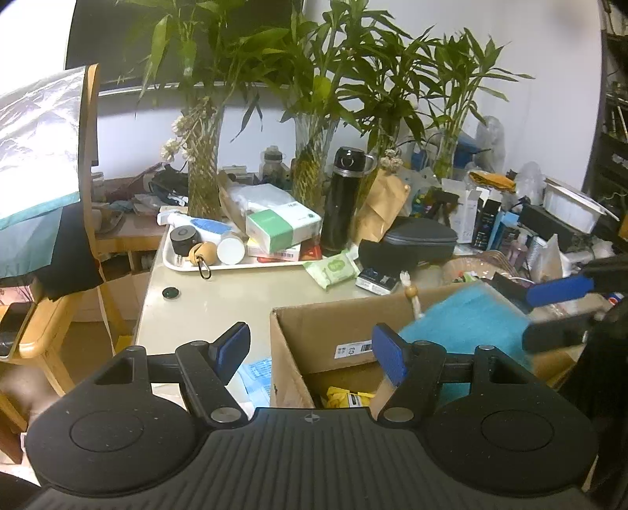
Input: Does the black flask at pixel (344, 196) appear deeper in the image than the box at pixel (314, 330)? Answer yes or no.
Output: Yes
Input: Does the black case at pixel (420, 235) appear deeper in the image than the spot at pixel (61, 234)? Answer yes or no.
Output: Yes
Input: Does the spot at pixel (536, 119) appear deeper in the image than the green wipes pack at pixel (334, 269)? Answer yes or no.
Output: Yes
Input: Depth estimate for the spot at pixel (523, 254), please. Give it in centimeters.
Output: 63.7 centimeters from the camera.
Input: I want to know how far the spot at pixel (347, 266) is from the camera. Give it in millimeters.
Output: Close to 584 millimeters.
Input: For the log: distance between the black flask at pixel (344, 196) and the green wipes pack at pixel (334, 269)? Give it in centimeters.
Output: ~15.1 centimeters
